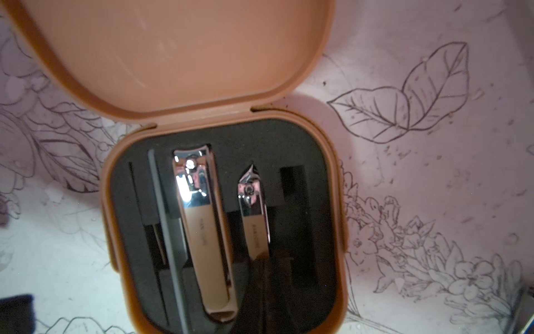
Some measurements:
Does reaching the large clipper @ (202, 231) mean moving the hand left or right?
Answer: left
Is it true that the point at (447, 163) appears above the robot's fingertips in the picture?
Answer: Yes.
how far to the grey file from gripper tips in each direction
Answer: The move is 45 millimetres to the left, 22 millimetres up and 2 millimetres forward.
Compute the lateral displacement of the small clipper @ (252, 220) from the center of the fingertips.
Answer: It comes to 5 millimetres to the left.
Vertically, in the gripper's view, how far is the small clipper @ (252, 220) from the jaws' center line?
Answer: 27 millimetres up relative to the gripper axis.
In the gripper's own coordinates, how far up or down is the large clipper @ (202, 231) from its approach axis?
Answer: About 24 millimetres up.
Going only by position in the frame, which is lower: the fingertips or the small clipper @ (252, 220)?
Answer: The fingertips are lower in the frame.
